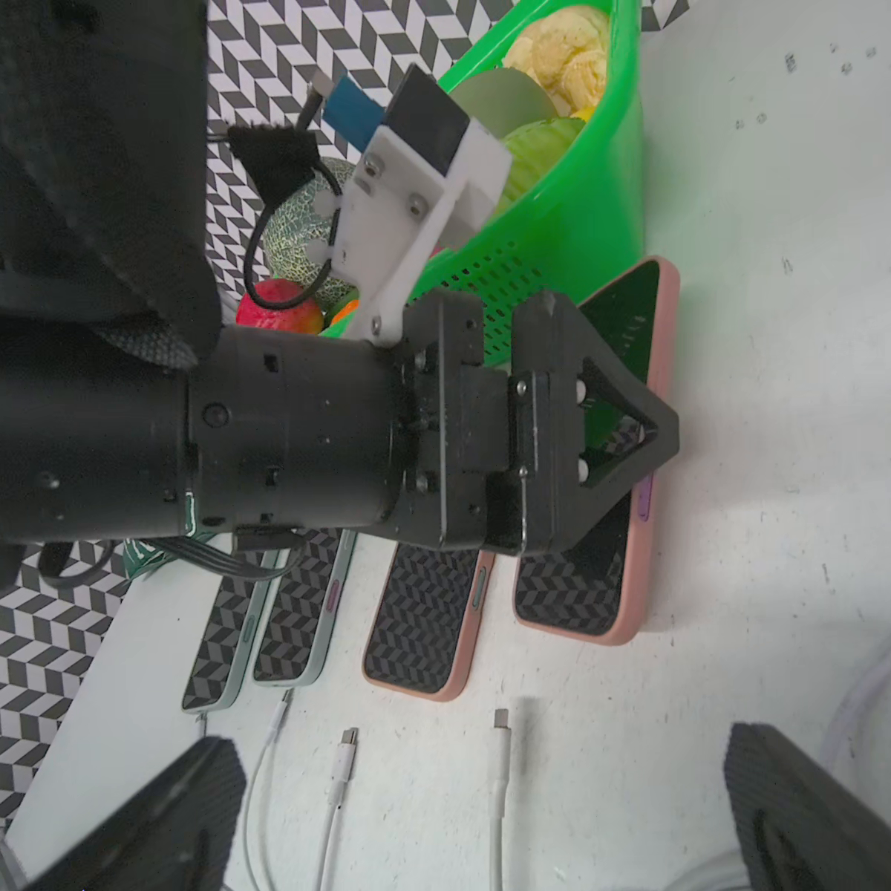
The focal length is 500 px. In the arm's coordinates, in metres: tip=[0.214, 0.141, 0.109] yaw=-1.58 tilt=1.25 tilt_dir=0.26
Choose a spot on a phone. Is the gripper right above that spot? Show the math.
Phone: at (572, 598)
Where the gripper would land: (657, 809)
Error right in the picture ≈ -0.007 m
Error up in the picture ≈ 0.062 m
Picture right, in the arm's axes = (cos(yaw), sin(yaw)) = (cos(-1.58), sin(-1.58)) = (-0.009, -1.000)
Picture up, in the arm's axes = (-sin(yaw), cos(yaw)) = (1.000, -0.009)
Move = error right × picture right + error up × picture up = -0.007 × (-0.009, -1.000) + 0.062 × (1.000, -0.009) = (0.062, 0.006) m
Target = tip + move = (0.214, 0.141) + (0.062, 0.006) = (0.276, 0.147) m
Distance to move = √(0.062² + 0.006²) = 0.062 m
Lined up (within 0.02 m)? 0.062 ≥ 0.02, so no
